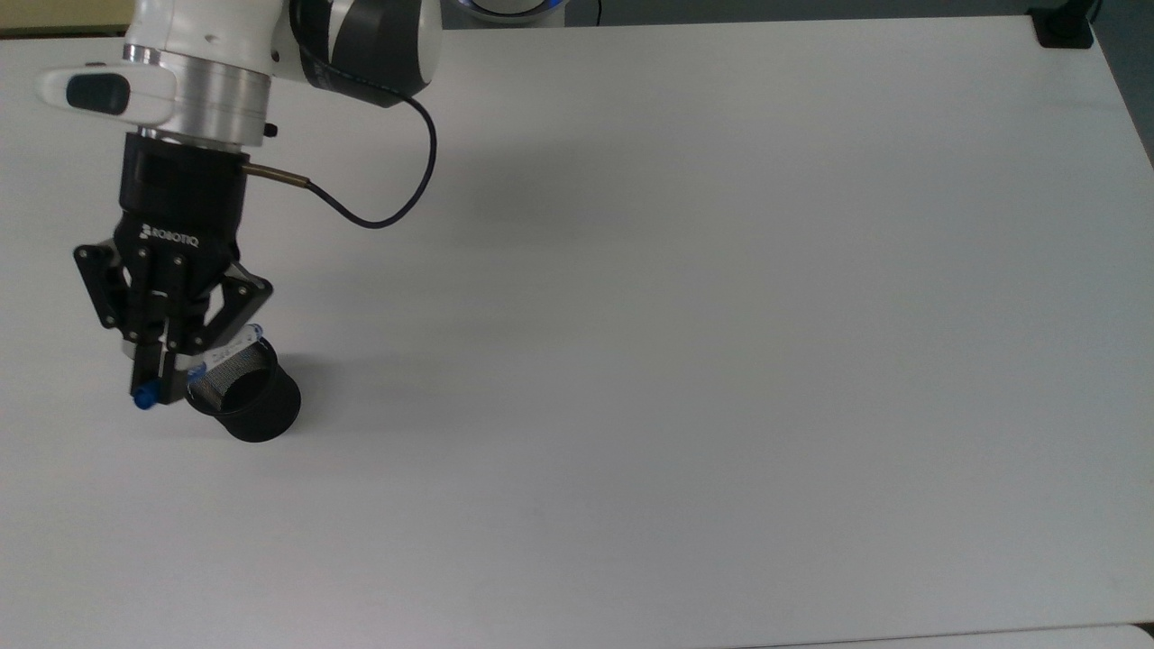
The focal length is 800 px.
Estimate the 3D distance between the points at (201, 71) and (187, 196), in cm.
7.5
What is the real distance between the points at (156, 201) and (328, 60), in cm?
15.6
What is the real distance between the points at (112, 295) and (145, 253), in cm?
4.6
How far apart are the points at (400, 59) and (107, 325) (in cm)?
26.8
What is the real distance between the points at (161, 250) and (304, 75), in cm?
16.3
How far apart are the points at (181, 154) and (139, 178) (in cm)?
3.1
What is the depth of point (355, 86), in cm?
58.1
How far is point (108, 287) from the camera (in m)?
0.537
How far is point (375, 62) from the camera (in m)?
0.560
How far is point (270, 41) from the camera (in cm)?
51.7
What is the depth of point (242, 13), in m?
0.488
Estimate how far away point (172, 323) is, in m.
0.530
